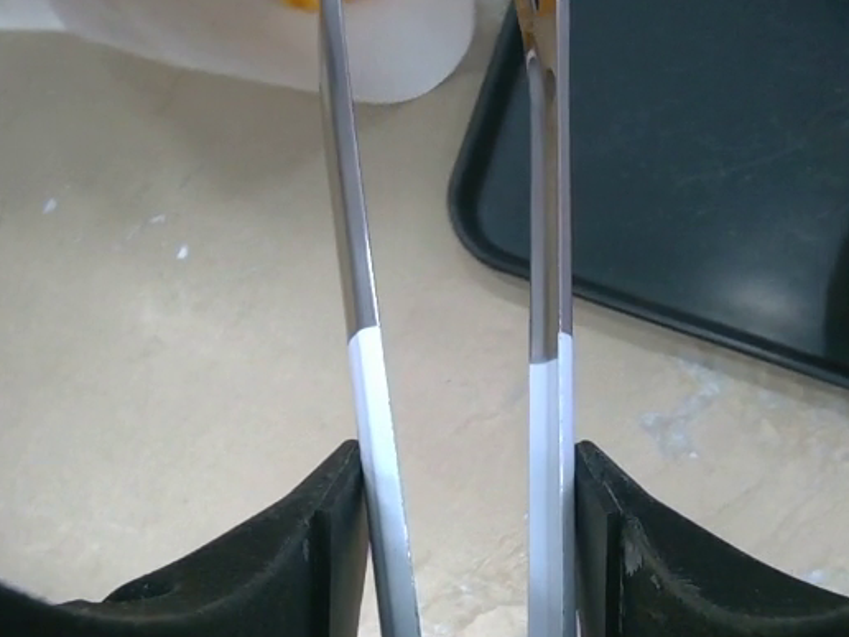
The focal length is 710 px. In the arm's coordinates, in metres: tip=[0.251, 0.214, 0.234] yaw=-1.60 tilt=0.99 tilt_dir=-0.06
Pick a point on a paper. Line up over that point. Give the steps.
Paper: pixel (194, 22)
Where the gripper would land: (457, 453)
Error right in the image ≈ -0.113 m
Error up in the image ≈ 0.186 m
Image right, in the arm's axes = (cos(yaw), sin(yaw)) = (cos(-1.60), sin(-1.60)) = (-0.029, -1.000)
Image up, in the arm's axes = (-sin(yaw), cos(yaw)) = (1.000, -0.029)
Move = error right · image right + error up · image up = -0.113 · (-0.029, -1.000) + 0.186 · (1.000, -0.029) = (0.189, 0.108) m
Target = tip + move = (0.251, 0.214) + (0.189, 0.108) = (0.440, 0.322) m
Distance to move = √(0.189² + 0.108²) = 0.218 m
Lined up to begin with (within 0.02 m)? 0.218 ≥ 0.02, so no
